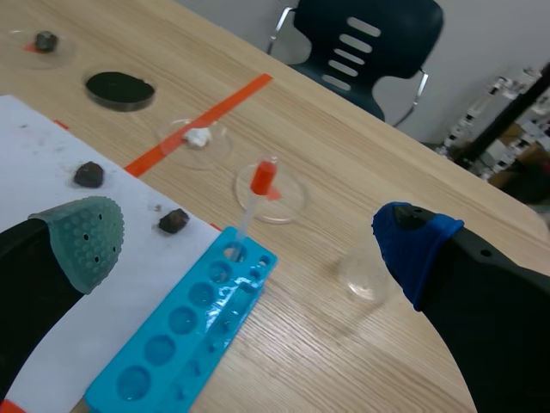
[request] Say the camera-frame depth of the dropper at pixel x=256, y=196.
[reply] 8.9 in
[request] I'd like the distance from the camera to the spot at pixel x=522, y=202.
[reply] 79.2 in
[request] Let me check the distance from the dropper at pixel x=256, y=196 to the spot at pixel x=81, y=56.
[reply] 15.8 in
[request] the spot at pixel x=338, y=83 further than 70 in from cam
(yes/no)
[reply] No
